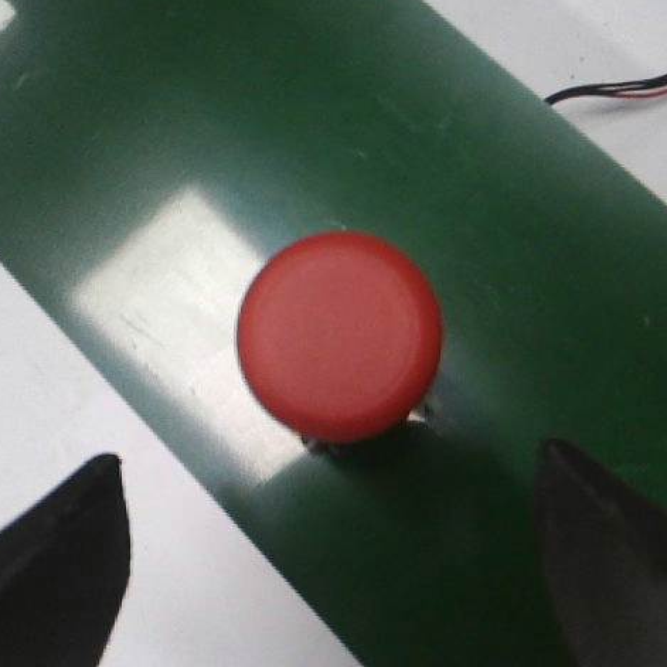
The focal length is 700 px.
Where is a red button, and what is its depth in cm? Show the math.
Pixel: (340, 333)
Edges: (255, 279), (426, 393)
Span in the image = √((426 − 255)² + (393 − 279)²) = 206 px
Actual span ≈ 3.5 cm
Distance from the camera = focal length × actual span / span in the image = 700 × 3.5 / 206 = 11.9 cm
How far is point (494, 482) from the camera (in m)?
0.19
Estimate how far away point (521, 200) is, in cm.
20.2
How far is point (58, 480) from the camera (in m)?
0.27
